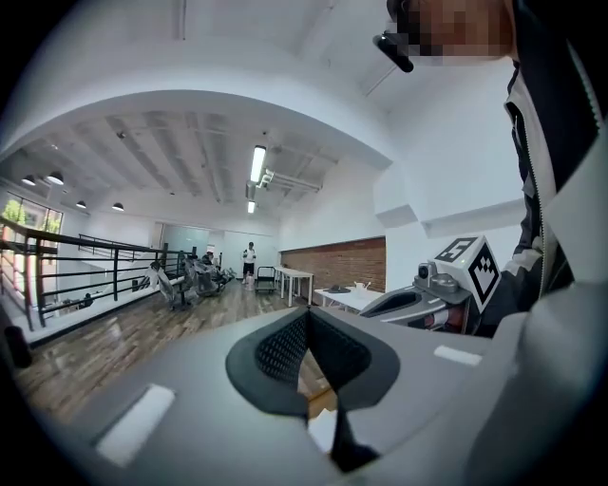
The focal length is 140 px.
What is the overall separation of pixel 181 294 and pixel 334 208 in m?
3.130

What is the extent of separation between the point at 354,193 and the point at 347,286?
5.049ft

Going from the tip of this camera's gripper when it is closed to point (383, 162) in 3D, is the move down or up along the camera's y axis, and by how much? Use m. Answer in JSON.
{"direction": "up", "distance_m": 0.859}

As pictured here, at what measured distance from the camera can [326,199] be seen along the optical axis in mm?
2982

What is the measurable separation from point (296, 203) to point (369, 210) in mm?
3162

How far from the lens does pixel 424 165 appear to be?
111.5 centimetres

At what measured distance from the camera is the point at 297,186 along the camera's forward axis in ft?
10.645

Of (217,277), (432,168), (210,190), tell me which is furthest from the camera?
(210,190)

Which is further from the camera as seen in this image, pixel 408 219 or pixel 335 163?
pixel 335 163

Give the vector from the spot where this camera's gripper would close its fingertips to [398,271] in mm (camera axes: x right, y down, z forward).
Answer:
(943, 281, 1195)

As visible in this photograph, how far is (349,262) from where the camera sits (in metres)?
2.317

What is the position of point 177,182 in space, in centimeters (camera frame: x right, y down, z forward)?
(-465.6, -202.6, 395.5)

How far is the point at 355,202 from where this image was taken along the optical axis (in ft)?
7.038

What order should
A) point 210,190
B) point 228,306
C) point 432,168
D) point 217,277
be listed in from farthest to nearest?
1. point 210,190
2. point 217,277
3. point 228,306
4. point 432,168

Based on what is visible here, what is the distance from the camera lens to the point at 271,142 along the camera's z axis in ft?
7.266

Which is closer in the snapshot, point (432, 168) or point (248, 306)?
point (432, 168)

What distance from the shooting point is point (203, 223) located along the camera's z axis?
15.658ft

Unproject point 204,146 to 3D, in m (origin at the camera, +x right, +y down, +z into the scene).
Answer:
(-2.239, -2.041, 2.459)

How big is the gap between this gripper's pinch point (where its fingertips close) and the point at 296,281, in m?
4.370

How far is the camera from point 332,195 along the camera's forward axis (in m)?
2.794

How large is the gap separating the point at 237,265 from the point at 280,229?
2.342 meters

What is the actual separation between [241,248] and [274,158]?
351.8cm

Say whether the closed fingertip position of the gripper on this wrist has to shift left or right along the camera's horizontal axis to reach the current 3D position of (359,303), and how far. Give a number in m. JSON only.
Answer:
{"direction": "right", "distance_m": 0.439}

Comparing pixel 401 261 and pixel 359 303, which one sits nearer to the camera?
pixel 359 303

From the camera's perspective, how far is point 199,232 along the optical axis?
501.0 centimetres

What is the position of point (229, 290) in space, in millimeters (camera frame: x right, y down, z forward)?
(-2277, 1567, 3838)

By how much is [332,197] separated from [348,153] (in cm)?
150.3
